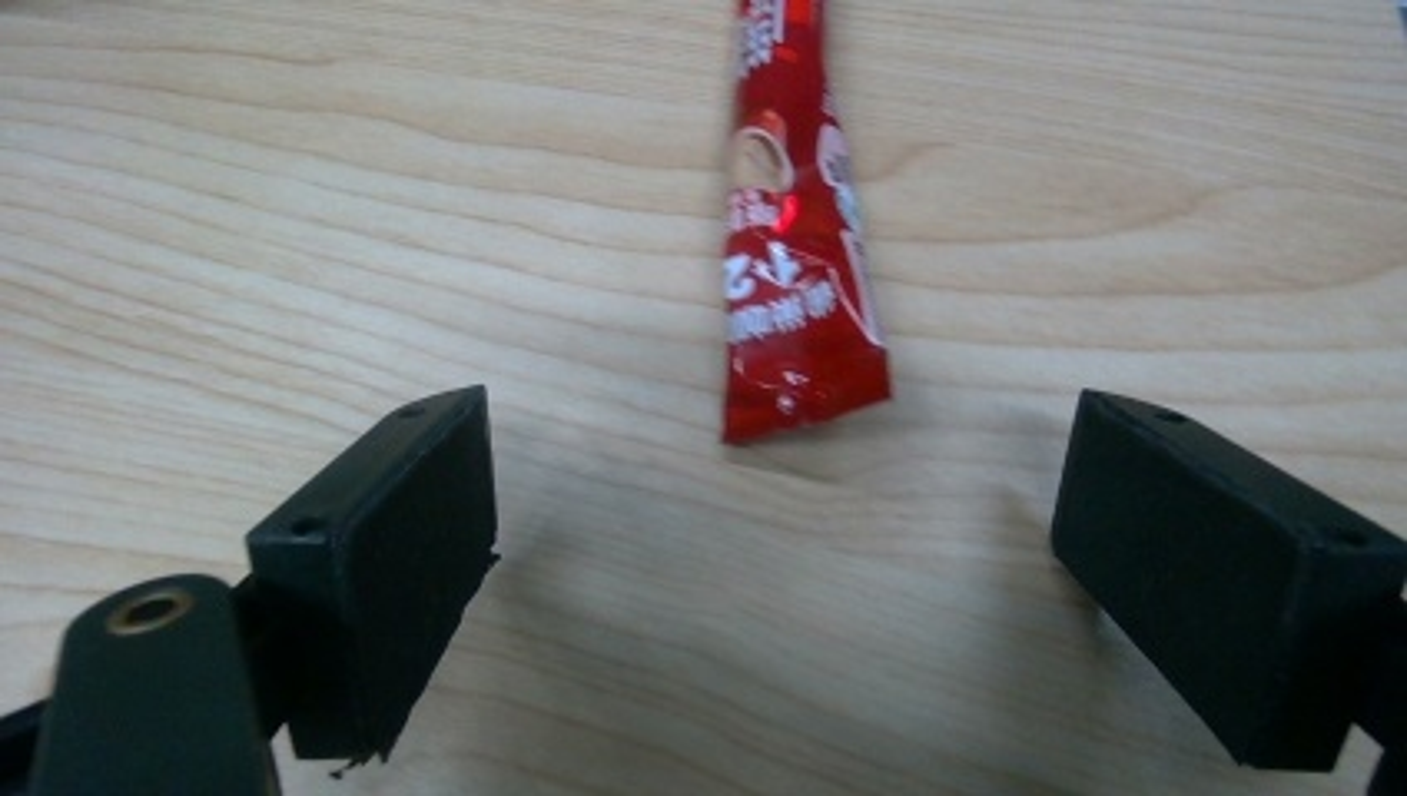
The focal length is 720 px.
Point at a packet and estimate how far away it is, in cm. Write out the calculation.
Location: (798, 283)
Edge pixels: (728, 222), (861, 222)
Span in pixels = 861 − 728 = 133 px
Actual span ≈ 2.2 cm
Depth = focal length × actual span / span in pixels = 720 × 2.2 / 133 = 11.9 cm
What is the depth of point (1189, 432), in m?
0.075
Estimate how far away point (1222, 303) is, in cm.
11.9
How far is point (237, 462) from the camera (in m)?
0.114
